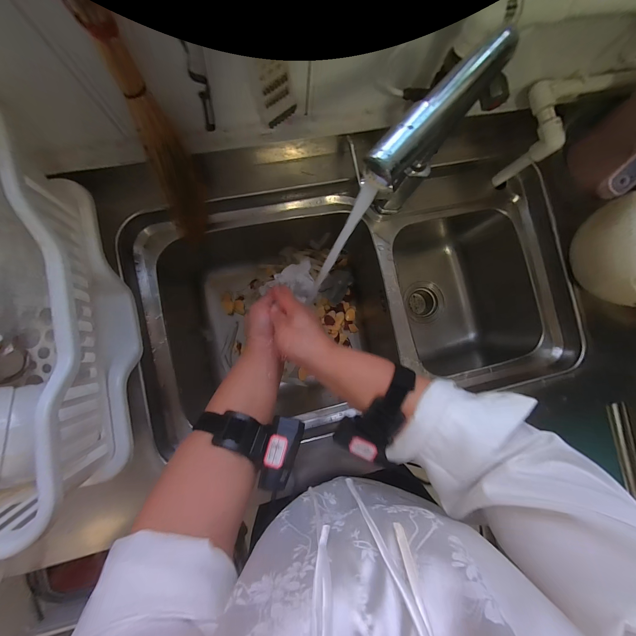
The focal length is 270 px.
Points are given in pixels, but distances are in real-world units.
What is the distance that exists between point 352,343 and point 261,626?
552 mm

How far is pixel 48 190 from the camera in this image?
0.336m

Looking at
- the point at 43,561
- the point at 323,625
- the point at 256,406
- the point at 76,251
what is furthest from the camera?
the point at 43,561

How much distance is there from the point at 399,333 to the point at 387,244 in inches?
6.65

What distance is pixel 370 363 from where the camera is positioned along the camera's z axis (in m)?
0.290

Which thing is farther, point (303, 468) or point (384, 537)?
point (303, 468)

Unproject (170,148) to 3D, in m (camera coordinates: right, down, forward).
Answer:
(-0.184, -0.211, 0.335)

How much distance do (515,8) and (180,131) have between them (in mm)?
383

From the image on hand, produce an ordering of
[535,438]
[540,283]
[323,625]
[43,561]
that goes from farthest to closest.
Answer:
[540,283], [43,561], [535,438], [323,625]

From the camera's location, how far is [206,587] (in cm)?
19.3

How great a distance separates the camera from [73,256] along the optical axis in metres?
0.352

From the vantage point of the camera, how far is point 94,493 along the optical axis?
478 millimetres

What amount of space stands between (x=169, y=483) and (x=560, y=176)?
736 millimetres

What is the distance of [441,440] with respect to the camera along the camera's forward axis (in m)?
0.248

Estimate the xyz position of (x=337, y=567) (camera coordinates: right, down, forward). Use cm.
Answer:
(1.3, 17.0, 18.4)

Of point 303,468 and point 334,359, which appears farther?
point 303,468

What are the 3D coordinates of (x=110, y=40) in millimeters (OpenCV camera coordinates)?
(-179, -239, 232)

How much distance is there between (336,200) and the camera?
0.501 m

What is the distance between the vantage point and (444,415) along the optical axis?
251 millimetres

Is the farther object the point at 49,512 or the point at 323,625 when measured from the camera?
the point at 49,512

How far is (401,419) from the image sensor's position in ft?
0.888

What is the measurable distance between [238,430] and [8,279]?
404 millimetres

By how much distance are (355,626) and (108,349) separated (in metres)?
0.408
